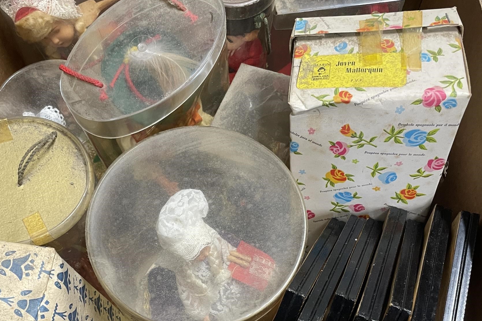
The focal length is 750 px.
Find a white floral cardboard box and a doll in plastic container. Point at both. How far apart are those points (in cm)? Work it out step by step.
White floral cardboard box: at (374, 111), depth ≈ 40.7 cm
Doll in plastic container: at (202, 268), depth ≈ 43.5 cm
Gap in the image plane ≈ 12.7 cm
Depth gap = 43.5 - 40.7 = 2.8 cm
Straight-line distance = √(gap in the image plane² + depth gap²) = √(12.7² + 2.8²) = 13.0 cm
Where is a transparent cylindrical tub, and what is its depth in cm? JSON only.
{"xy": [197, 240], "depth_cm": 42.4}
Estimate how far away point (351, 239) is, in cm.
44.7
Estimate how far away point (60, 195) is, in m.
0.479
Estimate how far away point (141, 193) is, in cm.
46.1
